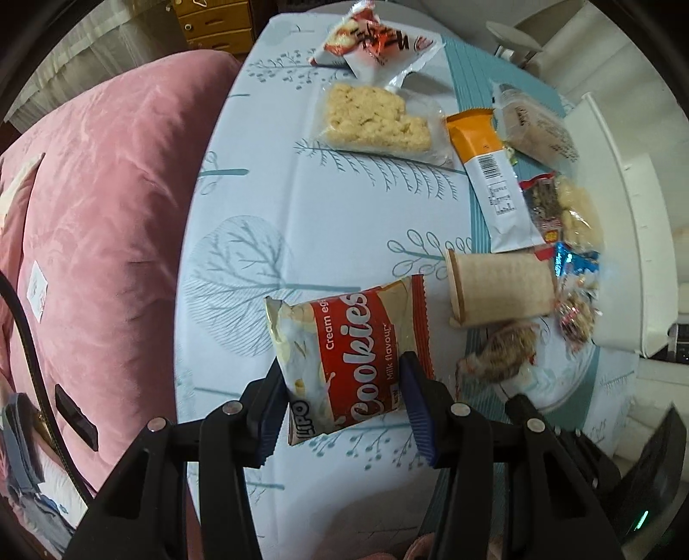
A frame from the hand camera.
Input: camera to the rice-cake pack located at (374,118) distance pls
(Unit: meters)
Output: Around 0.167 meters.
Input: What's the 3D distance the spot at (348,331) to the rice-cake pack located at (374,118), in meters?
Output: Straight line: 0.159 meters.
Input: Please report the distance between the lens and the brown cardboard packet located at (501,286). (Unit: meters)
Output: Depth: 0.181 meters.
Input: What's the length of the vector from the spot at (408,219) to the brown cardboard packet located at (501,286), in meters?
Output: roughly 0.091 meters
